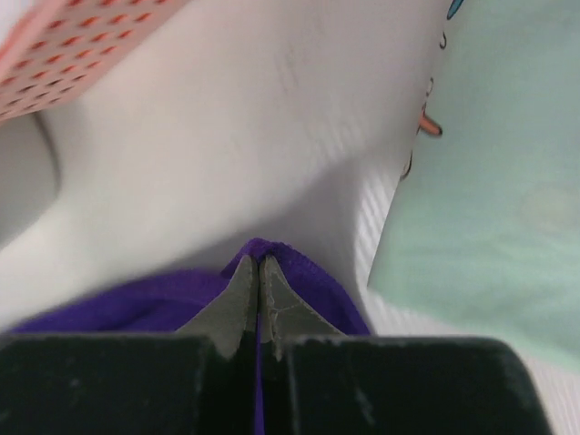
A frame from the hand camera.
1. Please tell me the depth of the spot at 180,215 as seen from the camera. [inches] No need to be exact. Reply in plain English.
In camera coordinates, the spot at 180,215 has a depth of 10 in.
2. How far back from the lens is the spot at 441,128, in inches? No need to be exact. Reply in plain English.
Along the camera's viewing axis, the spot at 441,128 is 6 in out.
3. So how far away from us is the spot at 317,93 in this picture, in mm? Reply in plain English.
The distance from the camera to the spot at 317,93 is 179 mm.
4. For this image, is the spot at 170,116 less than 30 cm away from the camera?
yes
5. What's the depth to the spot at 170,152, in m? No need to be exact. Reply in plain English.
The camera sees the spot at 170,152 at a depth of 0.23 m.
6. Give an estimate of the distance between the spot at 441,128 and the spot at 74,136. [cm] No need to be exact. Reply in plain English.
The spot at 74,136 lies at a distance from the spot at 441,128 of about 24 cm.
